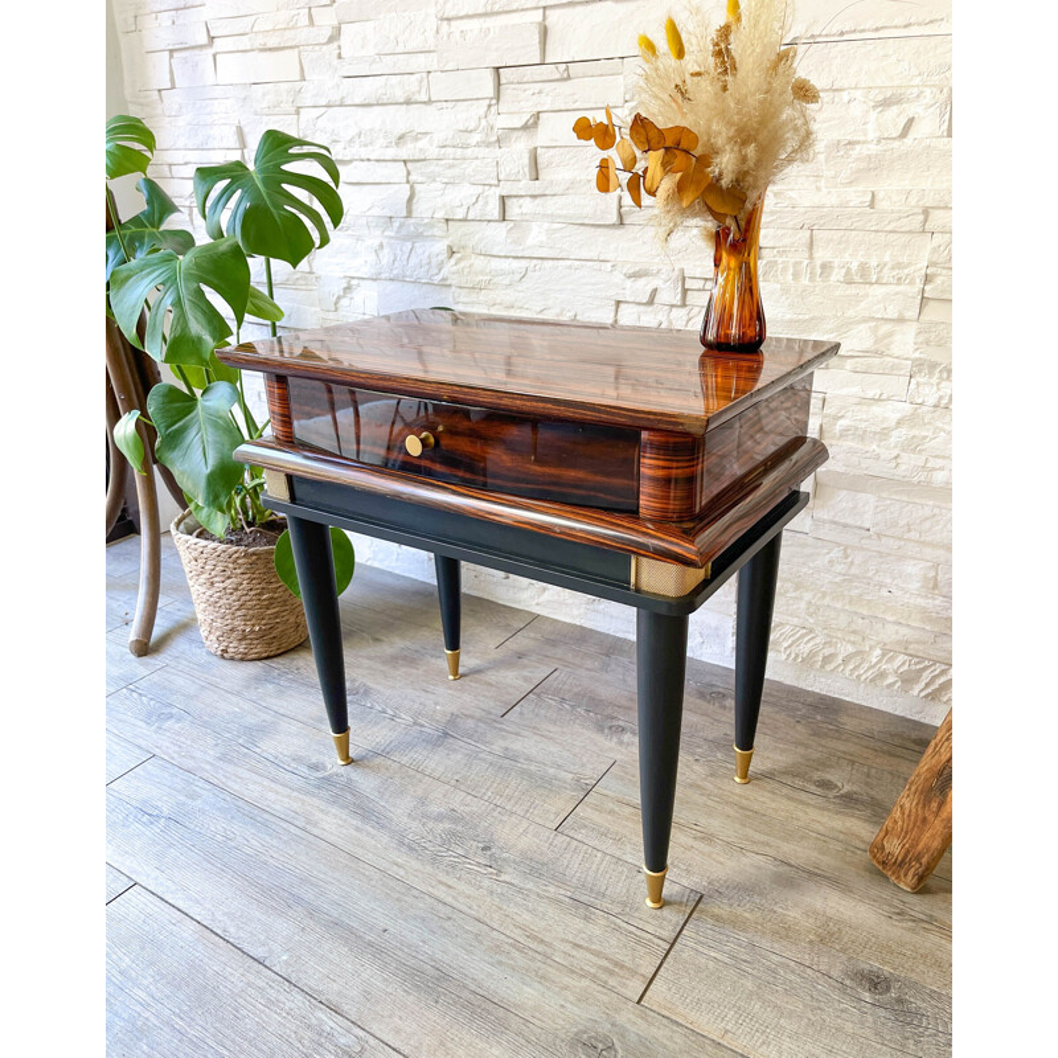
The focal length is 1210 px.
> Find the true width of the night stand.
49.7 cm, roughly.
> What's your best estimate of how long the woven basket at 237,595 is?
Around 21.6 cm, longest side.
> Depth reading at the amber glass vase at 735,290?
That's 106.0 cm.
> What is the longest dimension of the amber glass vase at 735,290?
About 14.2 cm.
